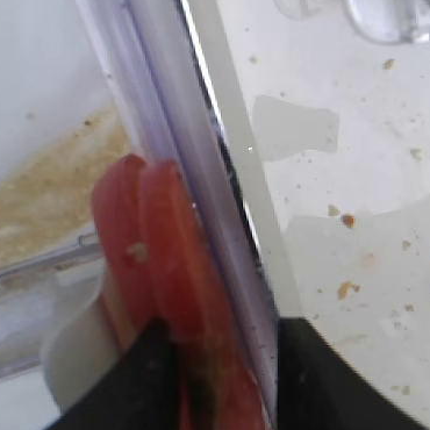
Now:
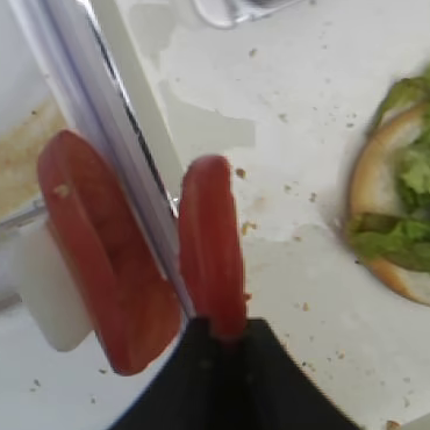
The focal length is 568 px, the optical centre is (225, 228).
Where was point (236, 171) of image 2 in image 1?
[343, 218]
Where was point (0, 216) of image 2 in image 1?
[34, 252]
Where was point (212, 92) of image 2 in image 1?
[326, 114]
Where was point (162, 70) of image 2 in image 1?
[262, 79]
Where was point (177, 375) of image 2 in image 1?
on the gripper
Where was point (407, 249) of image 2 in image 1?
out of view
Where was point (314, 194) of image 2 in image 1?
out of view
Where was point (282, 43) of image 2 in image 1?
out of view
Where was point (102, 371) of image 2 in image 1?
out of view
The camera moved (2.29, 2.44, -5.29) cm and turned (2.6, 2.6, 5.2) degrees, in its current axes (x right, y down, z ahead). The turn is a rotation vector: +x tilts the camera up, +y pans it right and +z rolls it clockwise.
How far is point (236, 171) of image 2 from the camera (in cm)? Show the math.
In image 1: (343, 218)
Lens distortion: small
Without the rotation = (343, 218) rotated by (-2.6, -2.6, -5.2) degrees = (316, 234)
Disparity in x = 316 - 236 = 80 px
Pixels from centre = 316 - 225 = 91 px
Depth = (focal length * move right - pixels from centre * move ahead) / disparity = (568 * 2.29 - 91 * (-5.29)) / 80 = (1300.72 - (-481.39)) / 80 = 1782.11 / 80 = 22.3 cm
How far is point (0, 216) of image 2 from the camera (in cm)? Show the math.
In image 1: (34, 252)
Lens distortion: small
Without the rotation = (34, 252) rotated by (-2.6, -2.6, -5.2) degrees = (8, 297)
Disparity in y = 297 - 216 = 81 px
Pixels from centre = 297 - 228 = 69 px
Depth = (focal length * move down - pixels from centre * move ahead) / disparity = (568 * 2.44 - 69 * (-5.29)) / 81 = (1385.92 - (-365.01)) / 81 = 1750.93 / 81 = 21.6 cm
